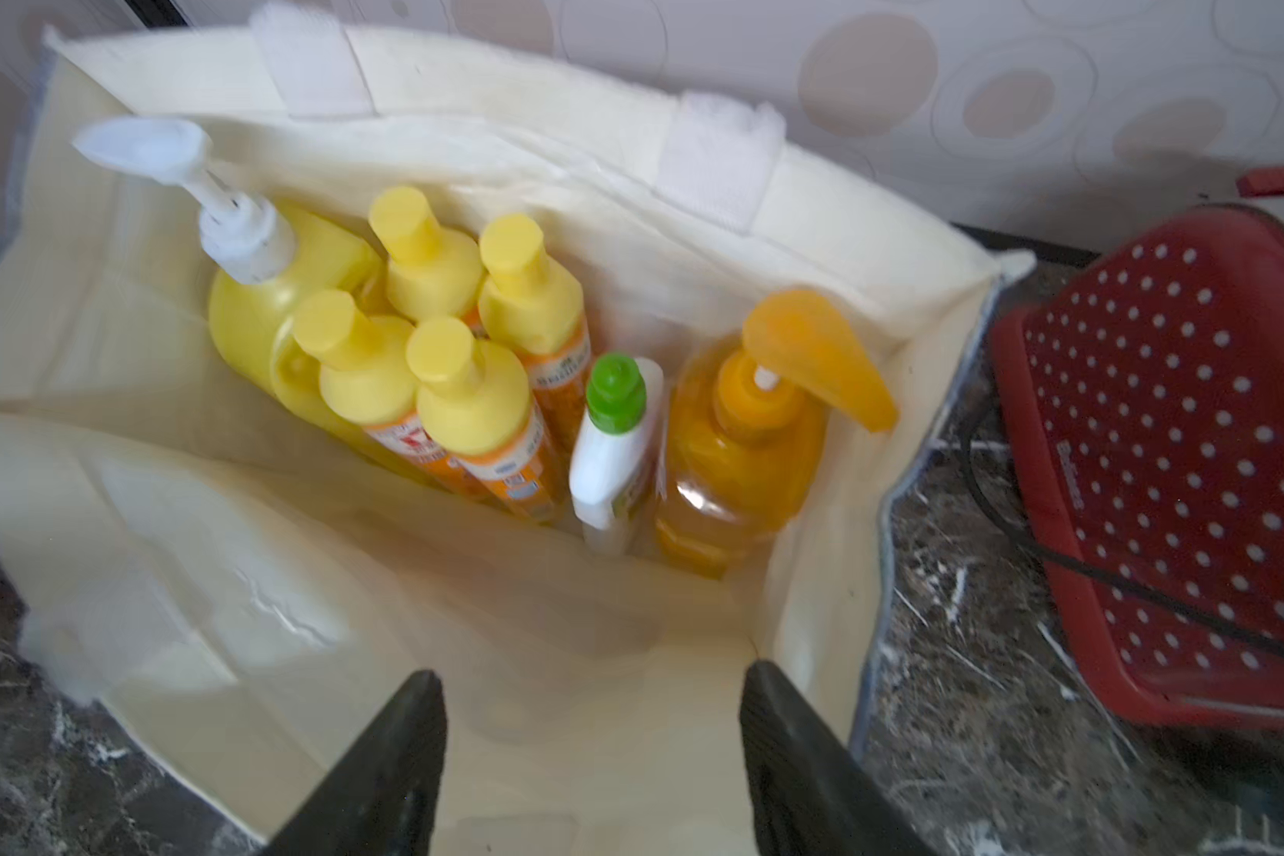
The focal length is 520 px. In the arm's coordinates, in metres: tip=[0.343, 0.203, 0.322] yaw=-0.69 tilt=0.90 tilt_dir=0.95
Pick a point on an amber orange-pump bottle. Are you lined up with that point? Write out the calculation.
Amber orange-pump bottle: at (743, 434)
Spot straight below the gripper: (630, 663)
Offset right in the picture ≈ 0.053 m
Offset up in the picture ≈ 0.082 m
Picture right, in the arm's axes = (cos(yaw), sin(yaw)) = (cos(-0.69), sin(-0.69)) = (0.771, -0.637)
Picture up, in the arm's axes = (-sin(yaw), cos(yaw)) = (0.637, 0.771)
Move = offset right * picture right + offset up * picture up = 0.053 * (0.771, -0.637) + 0.082 * (0.637, 0.771) = (0.093, 0.029) m
Goal = tip + move = (0.343, 0.203) + (0.093, 0.029) = (0.436, 0.232) m
Length of the move = sqrt(0.093^2 + 0.029^2) = 0.097 m
Lined up (within 0.02 m)? 0.097 >= 0.02, so no
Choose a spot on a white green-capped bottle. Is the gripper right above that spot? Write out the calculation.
White green-capped bottle: at (611, 452)
Spot straight below the gripper: (630, 663)
Offset right in the picture ≈ -0.005 m
Offset up in the picture ≈ 0.093 m
Picture right, in the arm's axes = (cos(yaw), sin(yaw)) = (cos(-0.69), sin(-0.69)) = (0.771, -0.637)
Picture up, in the arm's axes = (-sin(yaw), cos(yaw)) = (0.637, 0.771)
Move = offset right * picture right + offset up * picture up = -0.005 * (0.771, -0.637) + 0.093 * (0.637, 0.771) = (0.055, 0.075) m
Goal = tip + move = (0.343, 0.203) + (0.055, 0.075) = (0.398, 0.278) m
Length of the move = sqrt(0.055^2 + 0.075^2) = 0.093 m
Lined up (within 0.02 m)? 0.093 >= 0.02, so no
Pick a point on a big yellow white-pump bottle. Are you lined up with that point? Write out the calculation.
Big yellow white-pump bottle: at (272, 300)
Spot straight below the gripper: (630, 663)
Offset right in the picture ≈ -0.163 m
Offset up in the picture ≈ 0.147 m
Picture right, in the arm's axes = (cos(yaw), sin(yaw)) = (cos(-0.69), sin(-0.69)) = (0.771, -0.637)
Picture up, in the arm's axes = (-sin(yaw), cos(yaw)) = (0.637, 0.771)
Move = offset right * picture right + offset up * picture up = -0.163 * (0.771, -0.637) + 0.147 * (0.637, 0.771) = (-0.032, 0.217) m
Goal = tip + move = (0.343, 0.203) + (-0.032, 0.217) = (0.311, 0.420) m
Length of the move = sqrt((-0.032)^2 + 0.217^2) = 0.219 m
Lined up (within 0.02 m)? 0.219 >= 0.02, so no
